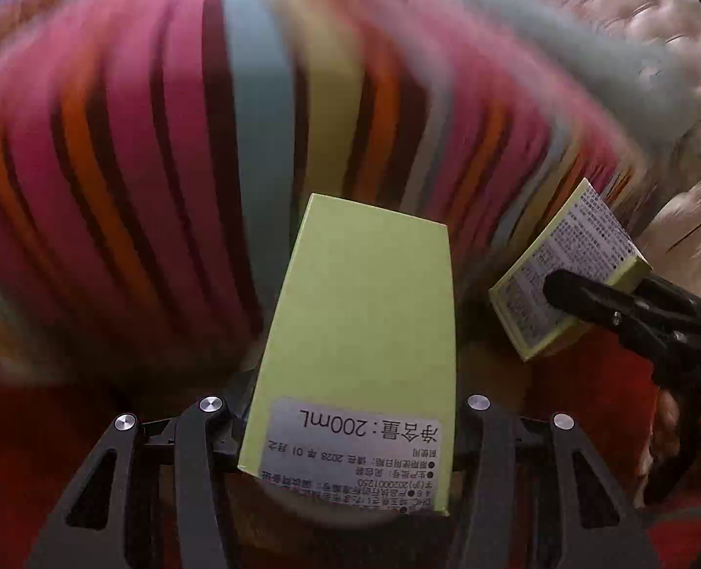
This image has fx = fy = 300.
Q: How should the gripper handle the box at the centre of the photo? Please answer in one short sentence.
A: It should hold the box by its opposite sides with gentle, even pressure so that the cardboard is not crushed.
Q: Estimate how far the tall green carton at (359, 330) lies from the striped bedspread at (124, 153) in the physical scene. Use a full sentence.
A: Going straight from the striped bedspread at (124, 153) to the tall green carton at (359, 330) covers 6 in.
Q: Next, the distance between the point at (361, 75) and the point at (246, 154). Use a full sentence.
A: A string stretched from the point at (361, 75) to the point at (246, 154) would measure 3 in.
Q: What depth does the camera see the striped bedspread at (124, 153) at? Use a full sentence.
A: The striped bedspread at (124, 153) lies at roughly 5 in from the camera.
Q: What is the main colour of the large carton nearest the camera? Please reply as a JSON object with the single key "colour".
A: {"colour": "yellow-green"}
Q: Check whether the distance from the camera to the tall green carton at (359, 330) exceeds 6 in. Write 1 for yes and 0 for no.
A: 0
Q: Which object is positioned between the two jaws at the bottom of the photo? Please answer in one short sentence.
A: A box with a printed label is positioned between the two jaws.
